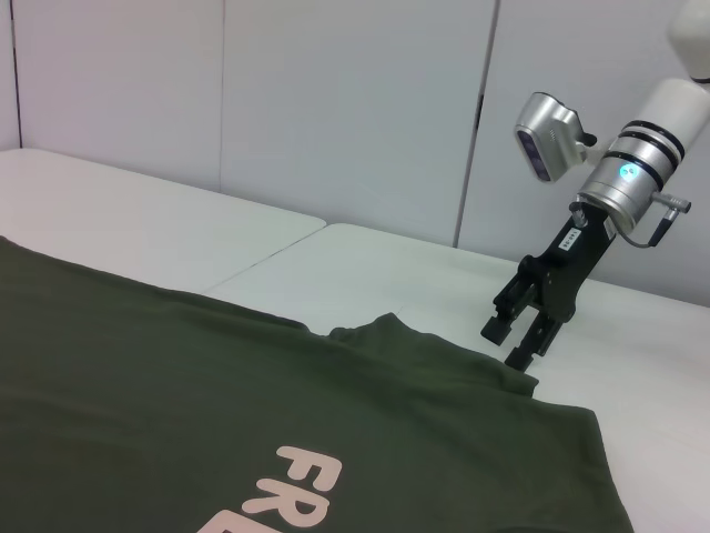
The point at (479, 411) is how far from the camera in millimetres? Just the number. 527
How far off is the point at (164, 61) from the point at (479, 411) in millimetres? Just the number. 742
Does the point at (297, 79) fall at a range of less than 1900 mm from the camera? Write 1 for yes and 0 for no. 1
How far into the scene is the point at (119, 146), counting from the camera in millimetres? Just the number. 1089
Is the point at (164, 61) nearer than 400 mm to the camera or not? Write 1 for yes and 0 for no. 0
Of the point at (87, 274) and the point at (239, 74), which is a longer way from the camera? point at (239, 74)
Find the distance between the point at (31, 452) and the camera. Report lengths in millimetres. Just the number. 437
